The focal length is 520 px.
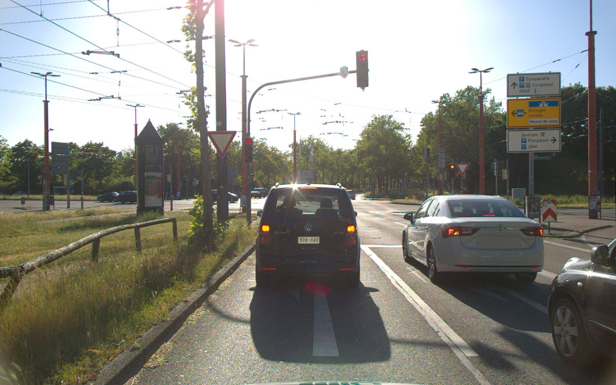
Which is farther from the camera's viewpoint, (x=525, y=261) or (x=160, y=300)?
(x=525, y=261)

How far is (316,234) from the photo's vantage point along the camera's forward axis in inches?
316

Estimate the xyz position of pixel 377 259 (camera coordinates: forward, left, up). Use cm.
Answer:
(1190, -147, -154)

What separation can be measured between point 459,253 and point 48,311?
587cm

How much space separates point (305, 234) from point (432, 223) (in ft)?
8.42

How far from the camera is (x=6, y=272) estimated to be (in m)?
5.16

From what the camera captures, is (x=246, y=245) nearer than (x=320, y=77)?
Yes

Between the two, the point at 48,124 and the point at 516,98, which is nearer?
the point at 516,98

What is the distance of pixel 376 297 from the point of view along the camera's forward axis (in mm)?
7710

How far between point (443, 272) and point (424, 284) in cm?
46

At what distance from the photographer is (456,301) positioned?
7.37 metres

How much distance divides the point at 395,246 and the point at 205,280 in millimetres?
7736

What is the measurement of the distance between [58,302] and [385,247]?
10321 millimetres

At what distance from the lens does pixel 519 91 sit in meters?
22.4

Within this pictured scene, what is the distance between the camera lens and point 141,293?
661 centimetres

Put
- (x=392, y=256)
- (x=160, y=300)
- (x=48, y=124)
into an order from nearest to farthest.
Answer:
(x=160, y=300) → (x=392, y=256) → (x=48, y=124)

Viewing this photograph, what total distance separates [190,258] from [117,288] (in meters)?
2.54

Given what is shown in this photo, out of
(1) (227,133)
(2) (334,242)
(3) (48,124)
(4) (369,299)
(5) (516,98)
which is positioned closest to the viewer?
(4) (369,299)

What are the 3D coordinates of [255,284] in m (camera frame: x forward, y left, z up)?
(8.56, 0.95, -1.50)

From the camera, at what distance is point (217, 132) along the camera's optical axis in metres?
14.5

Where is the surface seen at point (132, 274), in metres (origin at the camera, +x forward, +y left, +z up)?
(7.73, 2.70, -1.21)

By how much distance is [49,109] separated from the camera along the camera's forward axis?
165 feet

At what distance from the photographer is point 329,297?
7579 millimetres
